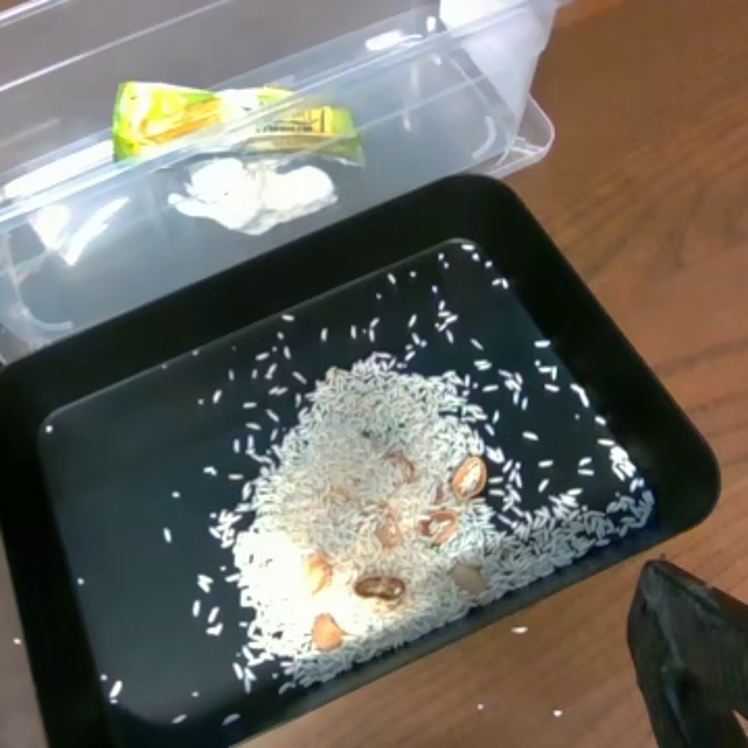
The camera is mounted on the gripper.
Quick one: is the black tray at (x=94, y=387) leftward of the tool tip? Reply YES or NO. YES
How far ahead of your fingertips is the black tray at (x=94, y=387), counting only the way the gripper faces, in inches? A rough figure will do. 9 in
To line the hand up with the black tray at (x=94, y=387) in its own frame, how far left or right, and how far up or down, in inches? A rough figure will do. left 4 in / down 3 in
